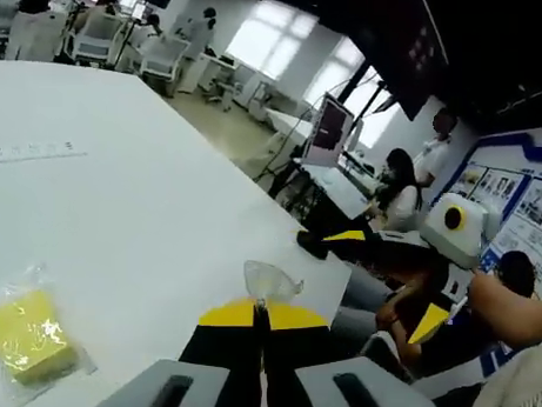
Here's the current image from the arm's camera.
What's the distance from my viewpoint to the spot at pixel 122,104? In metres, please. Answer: Around 0.650 metres.
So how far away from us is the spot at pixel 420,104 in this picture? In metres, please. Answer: About 0.874 metres.
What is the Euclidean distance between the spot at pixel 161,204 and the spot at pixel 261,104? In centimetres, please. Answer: They're about 472.6 centimetres apart.
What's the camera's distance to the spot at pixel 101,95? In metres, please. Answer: Around 0.609 metres.
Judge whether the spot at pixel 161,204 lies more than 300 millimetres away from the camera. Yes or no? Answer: yes
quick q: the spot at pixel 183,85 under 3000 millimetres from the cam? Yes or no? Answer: no
